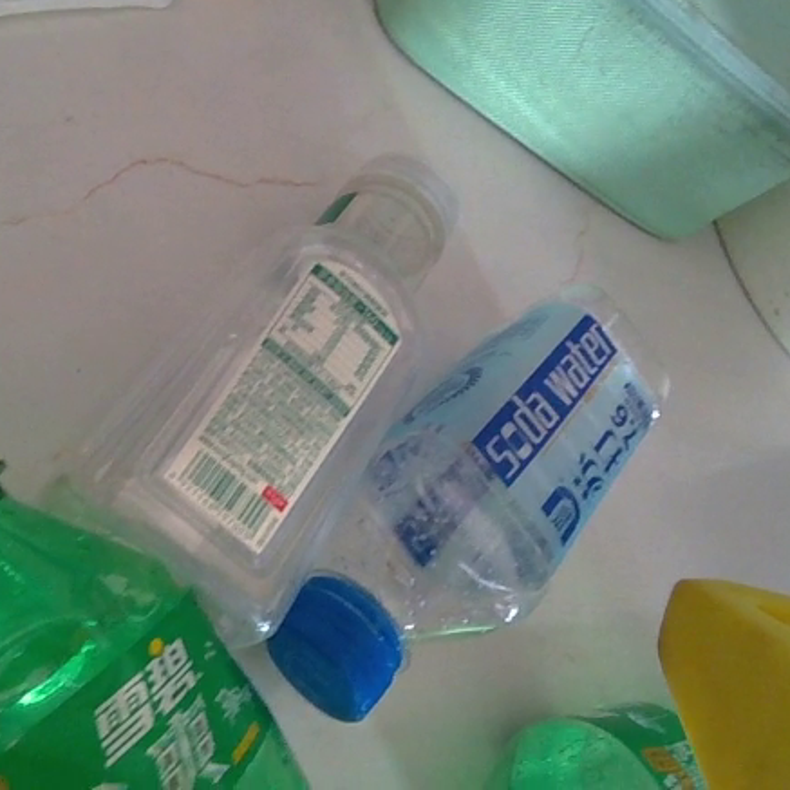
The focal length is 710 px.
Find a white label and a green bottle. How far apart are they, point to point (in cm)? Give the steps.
White label: at (244, 465), depth ≈ 15.0 cm
Green bottle: at (96, 680), depth ≈ 12.2 cm
Gap in the image plane ≈ 4.1 cm
Depth gap = 15.0 − 12.2 = 2.8 cm
Straight-line distance = √(gap in the image plane² + depth gap²) = √(4.1² + 2.8²) = 5.0 cm
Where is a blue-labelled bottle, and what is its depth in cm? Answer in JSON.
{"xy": [481, 490], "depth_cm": 18.1}
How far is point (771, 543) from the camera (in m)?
0.330
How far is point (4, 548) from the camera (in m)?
0.134
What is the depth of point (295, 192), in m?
0.265
